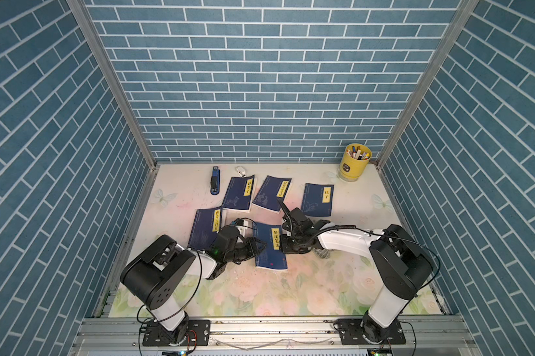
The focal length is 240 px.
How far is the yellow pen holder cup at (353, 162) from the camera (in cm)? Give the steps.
Opposite edges: (341, 158), (365, 167)
Actual span ≈ 12.2 cm
Span in pixels = √((365 - 341)² + (167 - 158)²) = 26 px
Distance = focal length × actual span / span in pixels = 240 × 12.2 / 26 = 112.6 cm
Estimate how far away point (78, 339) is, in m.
0.747
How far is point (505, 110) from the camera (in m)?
0.639
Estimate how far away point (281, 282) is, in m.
0.857
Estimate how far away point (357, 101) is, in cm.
100.7
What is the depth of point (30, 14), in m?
0.589
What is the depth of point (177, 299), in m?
0.820
